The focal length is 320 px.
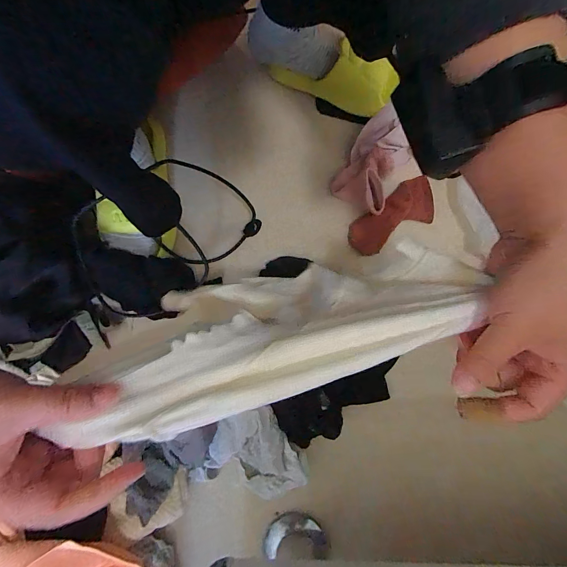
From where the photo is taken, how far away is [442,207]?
1.643 ft

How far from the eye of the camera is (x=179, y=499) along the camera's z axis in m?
0.38

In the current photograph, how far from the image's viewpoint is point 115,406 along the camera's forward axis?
180 millimetres

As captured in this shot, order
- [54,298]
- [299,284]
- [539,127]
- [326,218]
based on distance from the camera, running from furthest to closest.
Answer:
[326,218] > [54,298] > [299,284] > [539,127]

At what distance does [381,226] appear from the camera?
462mm

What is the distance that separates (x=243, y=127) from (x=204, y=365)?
431 mm

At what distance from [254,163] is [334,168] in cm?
12.7

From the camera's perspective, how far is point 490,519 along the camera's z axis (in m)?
0.39

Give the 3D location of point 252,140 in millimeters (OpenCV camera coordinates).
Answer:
(-50, -228, 502)

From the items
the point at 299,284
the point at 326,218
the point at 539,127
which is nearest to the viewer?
the point at 539,127

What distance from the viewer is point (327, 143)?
0.51 m

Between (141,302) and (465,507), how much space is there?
0.49 meters

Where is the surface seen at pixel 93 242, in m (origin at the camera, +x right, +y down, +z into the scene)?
(-0.250, -0.054, 0.413)

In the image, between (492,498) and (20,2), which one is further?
(492,498)

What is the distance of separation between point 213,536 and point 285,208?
0.47 metres

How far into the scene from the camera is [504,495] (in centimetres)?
40.4

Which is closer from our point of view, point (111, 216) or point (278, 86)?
point (111, 216)

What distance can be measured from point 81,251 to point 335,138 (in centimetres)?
41.0

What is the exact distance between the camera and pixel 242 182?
485 millimetres

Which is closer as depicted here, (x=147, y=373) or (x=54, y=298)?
(x=147, y=373)

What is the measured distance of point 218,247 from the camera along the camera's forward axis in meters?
0.48

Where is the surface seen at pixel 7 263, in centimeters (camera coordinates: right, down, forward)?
(-29.3, -2.1, 33.4)

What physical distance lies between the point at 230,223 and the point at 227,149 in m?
0.12
